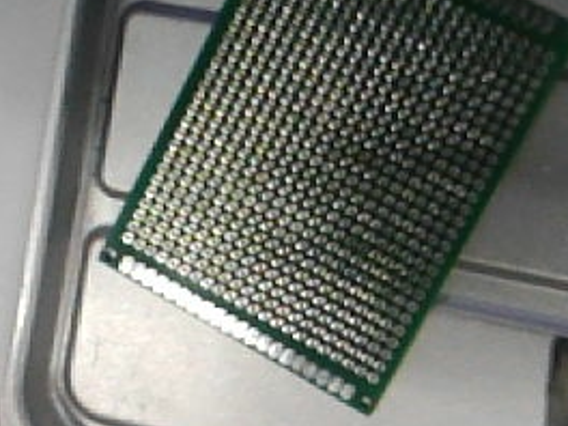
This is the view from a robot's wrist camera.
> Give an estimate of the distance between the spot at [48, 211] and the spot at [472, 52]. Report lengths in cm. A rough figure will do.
Approximately 9 cm.
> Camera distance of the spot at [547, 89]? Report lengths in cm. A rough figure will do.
Approximately 19 cm.
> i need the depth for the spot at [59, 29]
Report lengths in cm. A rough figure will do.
Approximately 21 cm.
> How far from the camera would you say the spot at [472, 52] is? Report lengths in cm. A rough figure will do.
Approximately 19 cm.
